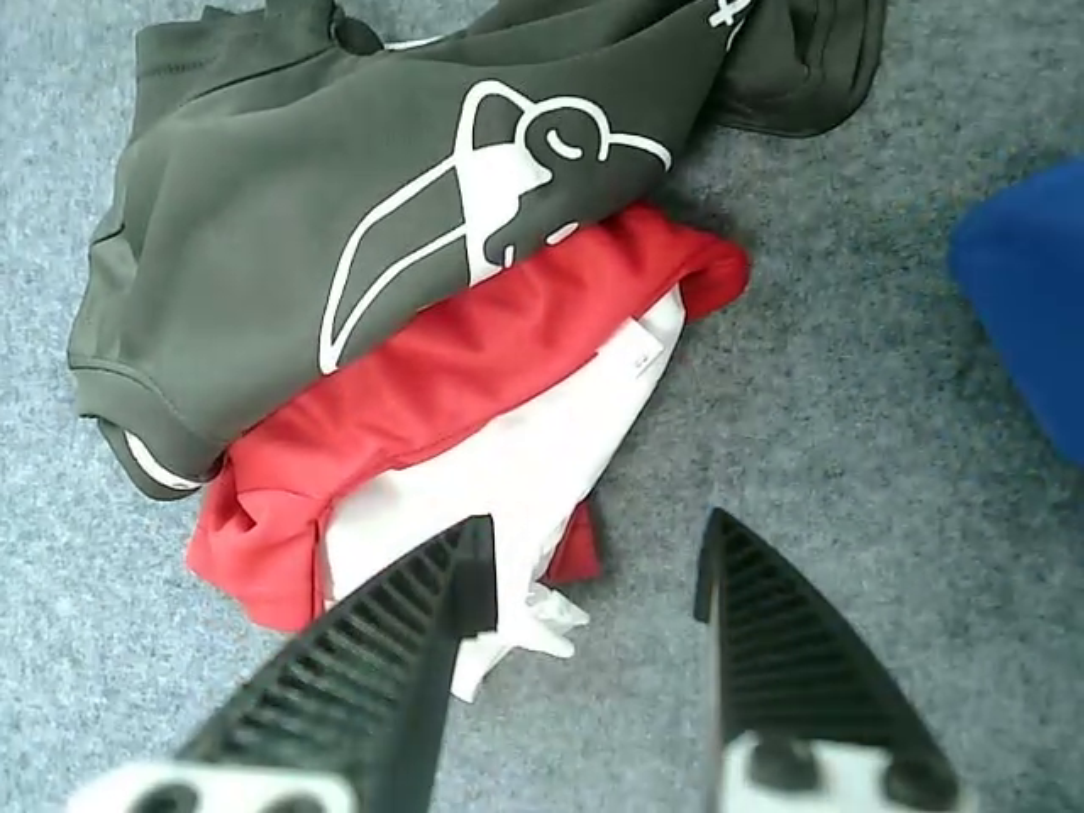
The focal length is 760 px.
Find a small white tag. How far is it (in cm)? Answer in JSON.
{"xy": [630, 348], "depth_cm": 23.1}
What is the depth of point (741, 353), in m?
0.27
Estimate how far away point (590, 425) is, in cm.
24.0
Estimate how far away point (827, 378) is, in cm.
26.8
